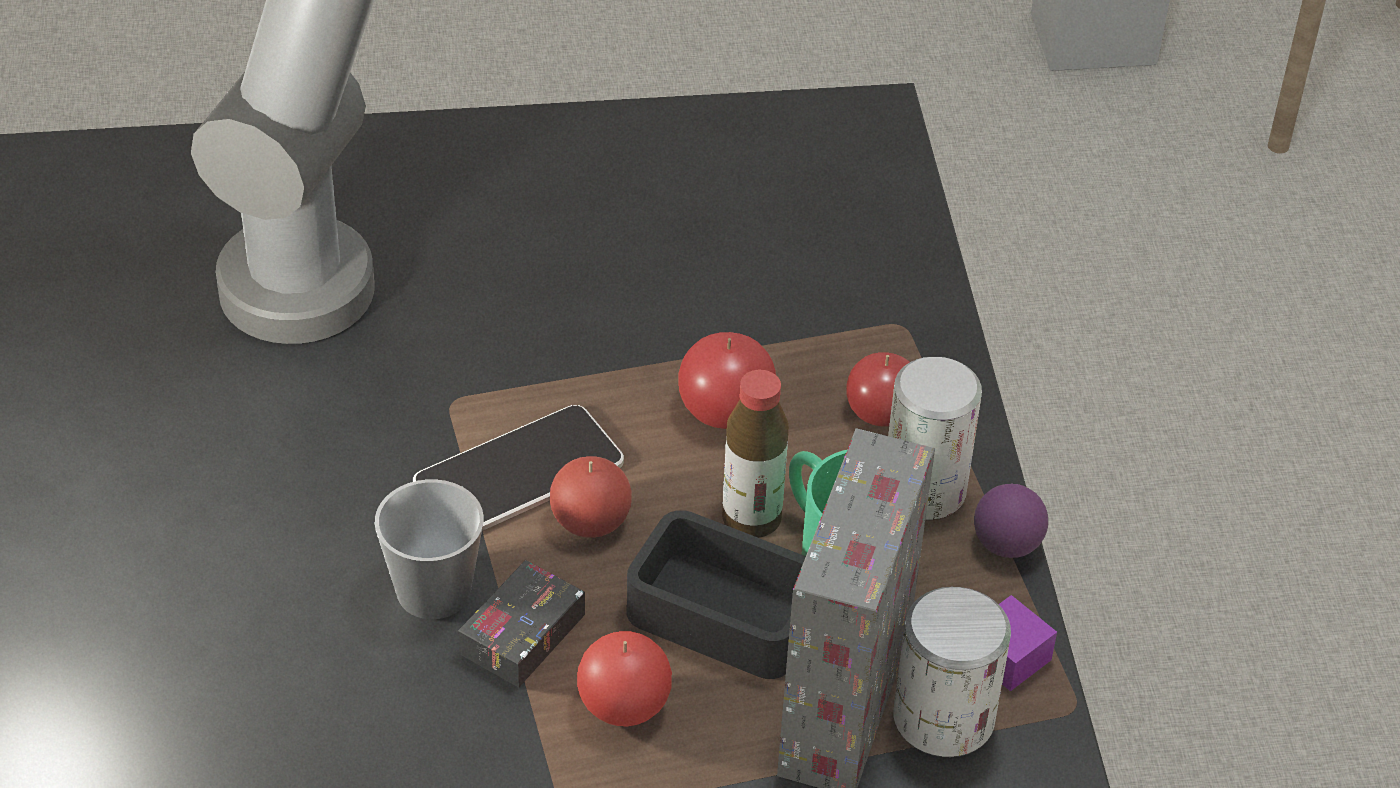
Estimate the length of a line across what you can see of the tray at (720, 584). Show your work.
Real size: about 9.7 cm
Endpoints: (695, 651), (741, 531)
Apparent size = sqrt((741 - 695)^2 + (651 - 531)^2) = 129 px
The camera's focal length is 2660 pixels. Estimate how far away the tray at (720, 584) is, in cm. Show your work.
Depth = focal length * real size / apparent size = 2660 * 9.7 / 129 = 200.0 cm
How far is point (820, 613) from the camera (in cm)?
175.5
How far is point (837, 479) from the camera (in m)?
1.814
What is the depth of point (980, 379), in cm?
217.9
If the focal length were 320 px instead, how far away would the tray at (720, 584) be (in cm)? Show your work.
Depth = focal length * real size / apparent size = 320 * 9.7 / 129 = 24.1 cm
